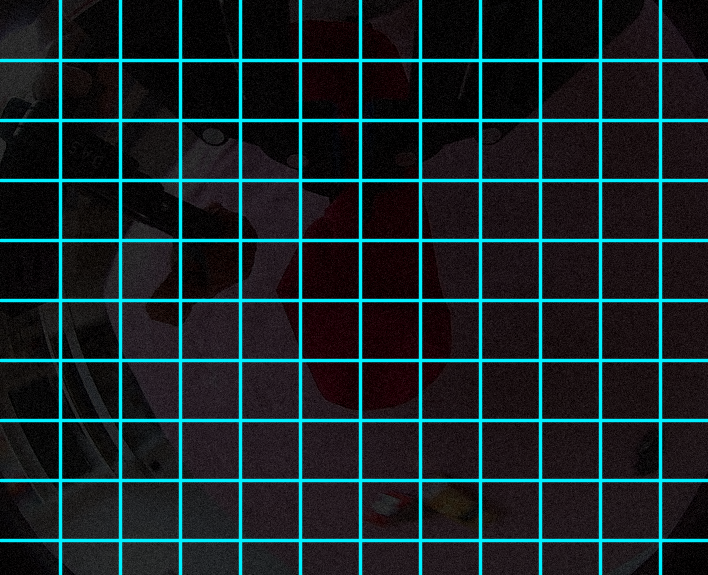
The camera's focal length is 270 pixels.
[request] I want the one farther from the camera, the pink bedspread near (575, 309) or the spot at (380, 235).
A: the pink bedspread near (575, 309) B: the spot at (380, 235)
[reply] A
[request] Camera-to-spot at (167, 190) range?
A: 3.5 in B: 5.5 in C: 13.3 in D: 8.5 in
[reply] C
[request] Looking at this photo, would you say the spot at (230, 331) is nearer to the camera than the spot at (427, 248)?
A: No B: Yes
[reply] A
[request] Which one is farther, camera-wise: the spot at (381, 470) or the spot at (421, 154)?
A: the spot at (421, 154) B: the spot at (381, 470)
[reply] B
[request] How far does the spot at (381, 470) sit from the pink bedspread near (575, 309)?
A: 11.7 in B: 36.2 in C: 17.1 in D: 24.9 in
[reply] A
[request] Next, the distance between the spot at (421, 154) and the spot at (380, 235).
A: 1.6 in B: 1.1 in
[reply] A
